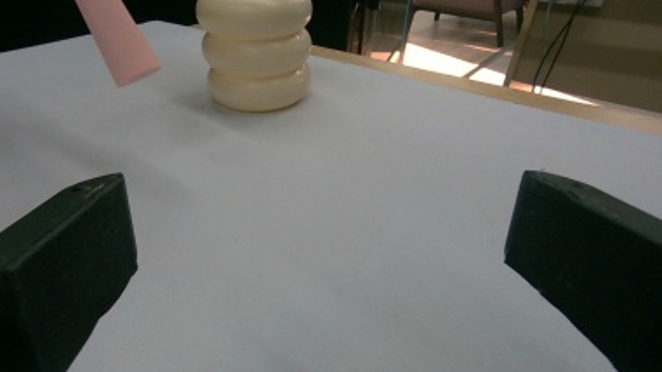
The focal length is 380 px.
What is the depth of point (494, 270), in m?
0.198
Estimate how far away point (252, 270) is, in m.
0.200
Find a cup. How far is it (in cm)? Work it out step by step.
Position in the image: (258, 46)
Endpoints: (202, 48), (310, 48)
Size in pixels = 310 - 202 = 108 px
Real size ~ 9.7 cm
Distance from the camera = focal length * real size / size in pixels = 380 * 9.7 / 108 = 34.1 cm
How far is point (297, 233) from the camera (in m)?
0.223
